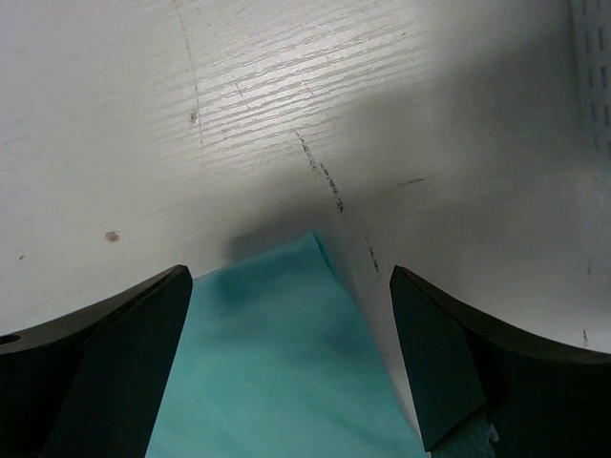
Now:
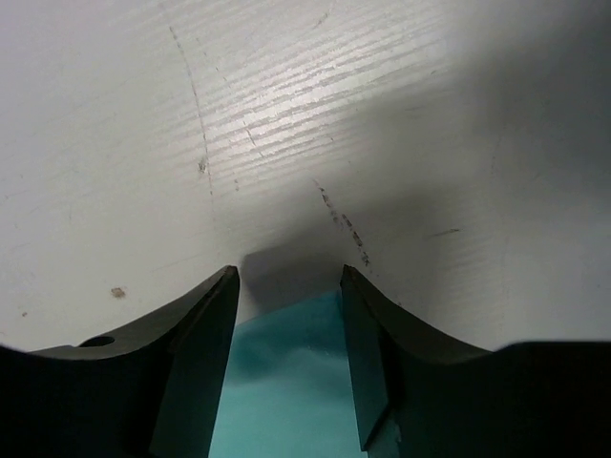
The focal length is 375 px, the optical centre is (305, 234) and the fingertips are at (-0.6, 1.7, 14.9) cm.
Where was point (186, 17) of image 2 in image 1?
out of view
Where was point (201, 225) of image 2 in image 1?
[191, 172]
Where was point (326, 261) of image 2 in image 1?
[304, 207]
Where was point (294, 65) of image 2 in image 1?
[280, 23]
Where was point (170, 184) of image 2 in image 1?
[163, 133]
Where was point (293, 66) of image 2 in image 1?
[279, 24]
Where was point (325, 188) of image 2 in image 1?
[305, 139]
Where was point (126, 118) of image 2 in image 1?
[123, 69]
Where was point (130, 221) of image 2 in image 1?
[124, 167]
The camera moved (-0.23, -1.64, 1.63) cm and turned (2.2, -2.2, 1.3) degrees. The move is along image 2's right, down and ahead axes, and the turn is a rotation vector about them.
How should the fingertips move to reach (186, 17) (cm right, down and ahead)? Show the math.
In image 1: out of view, so can't triangulate
Estimated depth ≈ 13.1 cm
Right of the camera = (x − centre x) × depth / focal length = (186 − 305) × 13.1 / 375 = -4.2 cm
Down from the camera = (y − centre y) × depth / focal length = (17 − 234) × 13.1 / 375 = -7.6 cm
From the fingertips = (right, down, depth) − fingertips = (-4.2, -7.6, 13.1) − (-0.6, 1.7, 14.9) = (-3.6, -9.3, -1.8) cm
Is that point where the fingertips would close? no
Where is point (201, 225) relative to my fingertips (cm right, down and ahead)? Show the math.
In image 1: (191, 172)
Lens distortion: small
Without the rotation = (191, 172) rotated by (-2.2, 2.2, -1.3) degrees = (206, 190)
Disparity in y = 190 − 225 = -35 px
Pixels from centre = 190 − 234 = -44 px
Depth = (focal length × move down − pixels from centre × move ahead) / disparity = (375 × (-1.64) − (-44) × 1.63) / (-35) = (-615 − (-71.72)) / (-35) = -543.28 / (-35) = 15.5 cm
Right of the camera = (x − centre x) × depth / focal length = (201 − 305) × 15.5 / 375 = -4.3 cm
Down from the camera = (y − centre y) × depth / focal length = (225 − 234) × 15.5 / 375 = -0.4 cm
From the fingertips = (right, down, depth) − fingertips = (-4.3, -0.4, 15.5) − (-0.6, 1.7, 14.9) = (-3.7, -2.1, 0.6) cm
Is that point where the fingertips would close? no
